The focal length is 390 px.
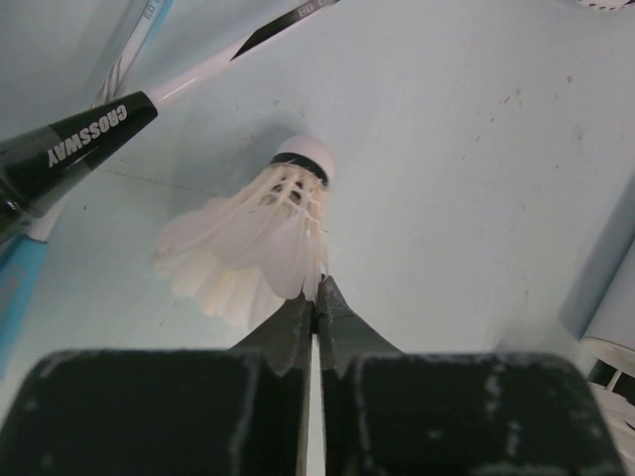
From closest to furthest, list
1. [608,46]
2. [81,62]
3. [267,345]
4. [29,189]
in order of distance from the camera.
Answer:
[267,345]
[29,189]
[81,62]
[608,46]

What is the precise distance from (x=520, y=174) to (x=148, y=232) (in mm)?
213

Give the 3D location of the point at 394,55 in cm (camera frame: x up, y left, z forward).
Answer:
(9.2, -3.6, 19.1)

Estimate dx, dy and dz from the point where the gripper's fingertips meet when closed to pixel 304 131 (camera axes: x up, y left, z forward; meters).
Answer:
(0.068, 0.006, 0.028)

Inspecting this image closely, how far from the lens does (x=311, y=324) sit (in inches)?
3.91

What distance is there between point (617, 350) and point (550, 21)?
0.215 m

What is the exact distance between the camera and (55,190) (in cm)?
11.5

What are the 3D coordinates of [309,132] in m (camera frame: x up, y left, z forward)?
(0.050, 0.005, 0.179)

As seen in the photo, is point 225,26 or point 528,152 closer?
point 225,26

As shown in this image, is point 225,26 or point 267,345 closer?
point 267,345

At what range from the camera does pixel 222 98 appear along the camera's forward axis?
16.1 centimetres

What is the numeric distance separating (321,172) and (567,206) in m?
0.195

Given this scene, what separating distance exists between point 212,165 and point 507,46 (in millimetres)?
181

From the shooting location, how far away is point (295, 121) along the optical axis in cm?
17.5

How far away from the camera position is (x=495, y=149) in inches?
8.93

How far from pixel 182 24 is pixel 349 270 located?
13.0 centimetres

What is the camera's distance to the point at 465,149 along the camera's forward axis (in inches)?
8.57

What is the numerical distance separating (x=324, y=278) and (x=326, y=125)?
7.9 centimetres

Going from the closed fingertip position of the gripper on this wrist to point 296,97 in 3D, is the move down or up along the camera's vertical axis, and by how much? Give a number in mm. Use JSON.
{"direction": "up", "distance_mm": 82}

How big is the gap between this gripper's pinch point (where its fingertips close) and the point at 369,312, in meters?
0.066

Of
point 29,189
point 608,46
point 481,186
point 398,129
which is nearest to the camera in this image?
point 29,189

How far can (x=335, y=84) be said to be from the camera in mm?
181

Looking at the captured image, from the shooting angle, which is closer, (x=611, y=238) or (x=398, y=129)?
(x=398, y=129)

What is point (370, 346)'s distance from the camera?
8.3 centimetres

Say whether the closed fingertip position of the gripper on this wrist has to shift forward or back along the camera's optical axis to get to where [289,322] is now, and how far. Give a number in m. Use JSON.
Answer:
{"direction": "back", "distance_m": 0.051}

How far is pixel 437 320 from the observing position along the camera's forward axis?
0.739ft

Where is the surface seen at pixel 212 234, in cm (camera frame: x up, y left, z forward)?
(0.2, 3.5, 12.7)
